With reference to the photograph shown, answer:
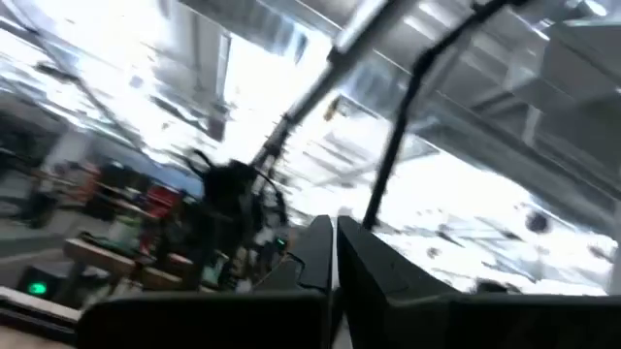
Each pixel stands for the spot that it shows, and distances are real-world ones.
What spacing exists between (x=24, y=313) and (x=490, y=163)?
342.9cm

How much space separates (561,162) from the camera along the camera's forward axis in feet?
8.958

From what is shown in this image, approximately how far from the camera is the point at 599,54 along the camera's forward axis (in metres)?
1.697

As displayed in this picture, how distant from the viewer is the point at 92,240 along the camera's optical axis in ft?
5.622

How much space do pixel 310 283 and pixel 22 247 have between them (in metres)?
5.079

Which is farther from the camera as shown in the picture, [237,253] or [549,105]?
[549,105]

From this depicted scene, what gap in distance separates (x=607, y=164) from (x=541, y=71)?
1.393 metres

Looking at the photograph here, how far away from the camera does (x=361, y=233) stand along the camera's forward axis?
89mm

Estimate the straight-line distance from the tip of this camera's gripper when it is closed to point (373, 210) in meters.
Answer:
0.763

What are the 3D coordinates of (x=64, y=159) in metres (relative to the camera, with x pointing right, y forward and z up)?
(-3.801, 4.767, 0.268)

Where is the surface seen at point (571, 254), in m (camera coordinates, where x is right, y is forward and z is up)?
(2.953, 3.548, -0.887)

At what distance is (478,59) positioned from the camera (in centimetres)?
229.2

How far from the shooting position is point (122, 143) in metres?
4.935

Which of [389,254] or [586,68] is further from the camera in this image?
[586,68]

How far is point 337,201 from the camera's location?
4929 mm

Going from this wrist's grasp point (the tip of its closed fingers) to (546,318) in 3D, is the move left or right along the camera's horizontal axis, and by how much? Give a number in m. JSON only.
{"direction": "right", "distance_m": 0.017}

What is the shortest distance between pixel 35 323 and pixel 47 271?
1.897 metres

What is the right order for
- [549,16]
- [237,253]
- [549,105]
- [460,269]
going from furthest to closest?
[460,269]
[549,105]
[549,16]
[237,253]

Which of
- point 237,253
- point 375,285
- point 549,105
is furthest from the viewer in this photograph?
point 549,105

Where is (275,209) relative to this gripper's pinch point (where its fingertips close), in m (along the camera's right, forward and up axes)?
(-0.077, 0.457, -0.040)

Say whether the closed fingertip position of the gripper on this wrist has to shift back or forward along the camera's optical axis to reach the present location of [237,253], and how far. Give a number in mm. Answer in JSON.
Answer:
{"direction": "forward", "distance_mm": 421}

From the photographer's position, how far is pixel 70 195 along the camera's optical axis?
470.7cm

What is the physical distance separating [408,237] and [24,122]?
6.046 metres

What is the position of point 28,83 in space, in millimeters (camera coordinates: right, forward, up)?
(-4315, 4730, 1417)

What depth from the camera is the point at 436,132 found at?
2.998 metres

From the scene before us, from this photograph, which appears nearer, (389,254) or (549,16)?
(389,254)

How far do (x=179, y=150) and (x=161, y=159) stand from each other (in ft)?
0.999
